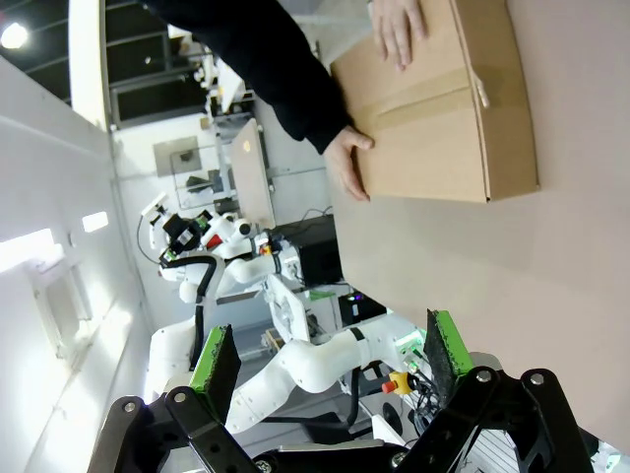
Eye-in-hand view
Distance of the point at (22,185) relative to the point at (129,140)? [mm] Somewhere around 3657 mm.
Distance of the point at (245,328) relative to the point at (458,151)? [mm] Somewhere around 5127 mm.
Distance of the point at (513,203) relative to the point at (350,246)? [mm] Somewhere around 581 mm.
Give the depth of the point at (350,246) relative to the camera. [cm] The depth is 98.5 cm.
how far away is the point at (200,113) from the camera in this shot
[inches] 227.8 in or so.
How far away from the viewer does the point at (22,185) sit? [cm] Around 216.9 cm.
